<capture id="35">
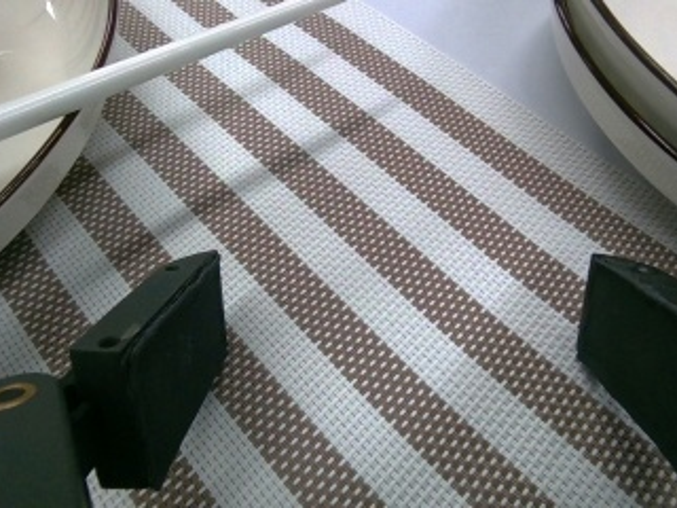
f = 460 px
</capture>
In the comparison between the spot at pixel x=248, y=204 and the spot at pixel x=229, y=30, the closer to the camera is the spot at pixel x=229, y=30.
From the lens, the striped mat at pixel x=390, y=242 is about 0.113m away.
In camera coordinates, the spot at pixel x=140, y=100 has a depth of 0.139m.
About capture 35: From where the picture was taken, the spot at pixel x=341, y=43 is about 0.150m away.
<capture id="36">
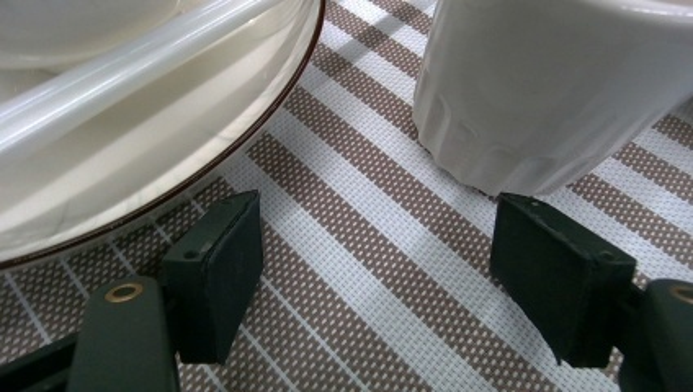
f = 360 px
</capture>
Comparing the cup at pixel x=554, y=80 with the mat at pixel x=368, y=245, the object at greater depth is the mat.
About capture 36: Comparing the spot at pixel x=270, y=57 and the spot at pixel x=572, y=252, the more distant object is the spot at pixel x=270, y=57.
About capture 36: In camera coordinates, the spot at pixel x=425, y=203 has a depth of 0.114m.
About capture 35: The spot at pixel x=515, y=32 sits 0.151m from the camera.
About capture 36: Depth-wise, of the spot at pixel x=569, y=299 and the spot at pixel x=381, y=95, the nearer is the spot at pixel x=569, y=299.
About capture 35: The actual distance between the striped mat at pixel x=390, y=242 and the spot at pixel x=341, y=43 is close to 0.076m.
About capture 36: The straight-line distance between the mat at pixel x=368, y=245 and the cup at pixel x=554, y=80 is 0.064m.
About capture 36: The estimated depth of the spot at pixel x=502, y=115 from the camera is 0.082m.
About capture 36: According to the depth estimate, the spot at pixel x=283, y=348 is 0.094m from the camera.
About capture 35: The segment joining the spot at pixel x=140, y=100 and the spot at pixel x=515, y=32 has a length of 0.122m.
